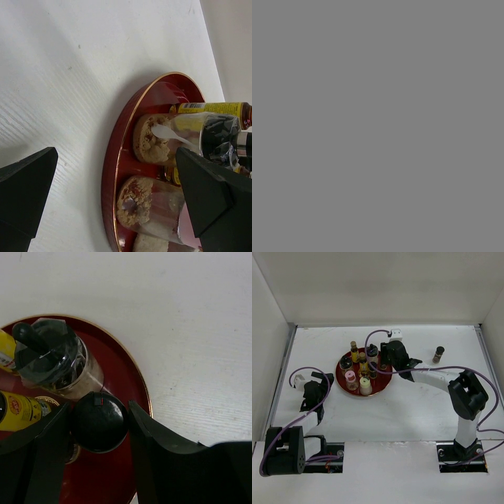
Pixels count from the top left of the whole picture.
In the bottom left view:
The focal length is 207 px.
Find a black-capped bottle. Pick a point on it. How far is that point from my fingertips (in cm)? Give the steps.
Where the fingertips would meet: at (98, 406), depth ≈ 14.9 cm
Black-capped bottle: at (98, 421), depth ≈ 13.9 cm
Ahead = object depth - fingertip depth = 13.9 - 14.9 = -1.0 cm
Right of the fingertips ≈ 0.0 cm
Down from the fingertips ≈ 0.9 cm
Total distance = sqrt(ahead^2 + right^2 + down^2) = sqrt((-1.0)^2 + 0.0^2 + 0.9^2) = 1.3 cm
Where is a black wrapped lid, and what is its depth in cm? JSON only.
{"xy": [50, 355], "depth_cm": 17.7}
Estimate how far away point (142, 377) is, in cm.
24.7
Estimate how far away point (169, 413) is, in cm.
25.7
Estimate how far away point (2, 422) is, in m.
0.18
